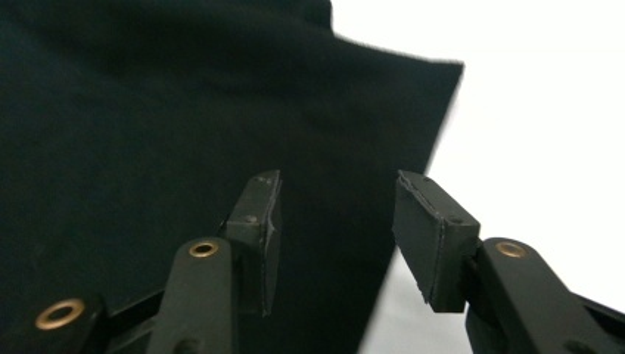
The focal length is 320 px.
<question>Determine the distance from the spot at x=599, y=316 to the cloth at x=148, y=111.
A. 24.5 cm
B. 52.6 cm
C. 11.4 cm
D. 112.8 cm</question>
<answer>A</answer>
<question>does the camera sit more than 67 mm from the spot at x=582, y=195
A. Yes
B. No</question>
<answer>A</answer>
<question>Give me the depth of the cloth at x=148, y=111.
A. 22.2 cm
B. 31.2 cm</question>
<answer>A</answer>
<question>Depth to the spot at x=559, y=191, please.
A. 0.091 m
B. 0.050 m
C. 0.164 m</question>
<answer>C</answer>
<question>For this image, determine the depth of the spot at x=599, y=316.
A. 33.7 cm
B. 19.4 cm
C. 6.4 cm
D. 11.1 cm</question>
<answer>C</answer>
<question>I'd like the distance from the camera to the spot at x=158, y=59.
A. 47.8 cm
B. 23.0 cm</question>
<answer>B</answer>
